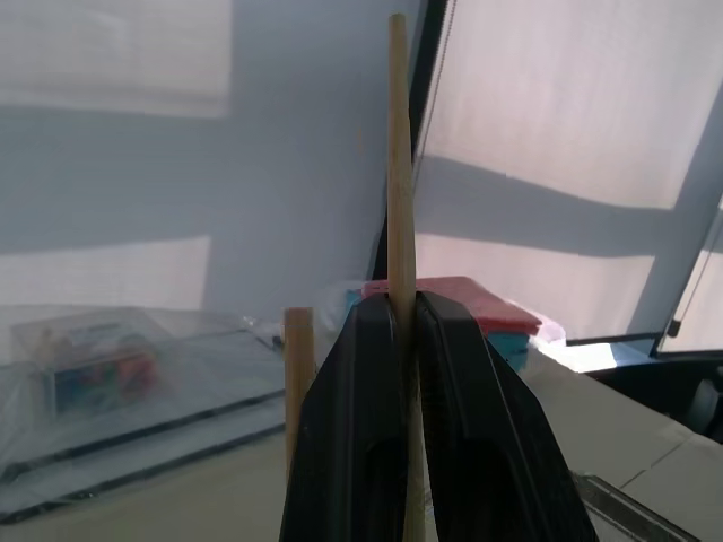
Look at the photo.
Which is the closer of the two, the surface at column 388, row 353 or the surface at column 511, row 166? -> The surface at column 388, row 353
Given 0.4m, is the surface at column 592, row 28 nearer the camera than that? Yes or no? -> No
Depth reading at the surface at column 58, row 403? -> 0.405m
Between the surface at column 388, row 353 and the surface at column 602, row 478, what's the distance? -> 0.487m
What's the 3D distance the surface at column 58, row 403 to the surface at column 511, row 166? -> 0.831m
